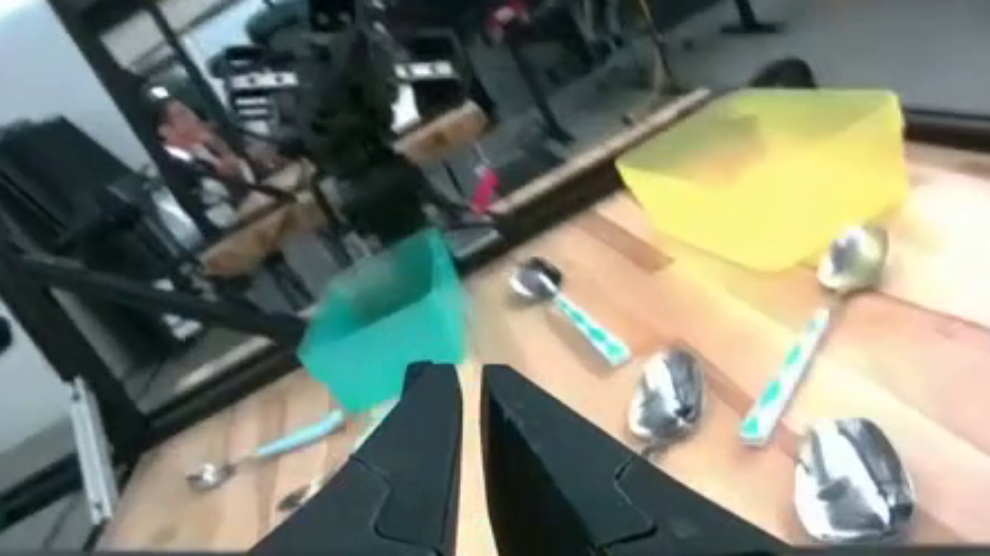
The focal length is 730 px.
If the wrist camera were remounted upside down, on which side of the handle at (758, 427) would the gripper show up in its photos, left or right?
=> right
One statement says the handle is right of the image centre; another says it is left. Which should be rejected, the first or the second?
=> the second
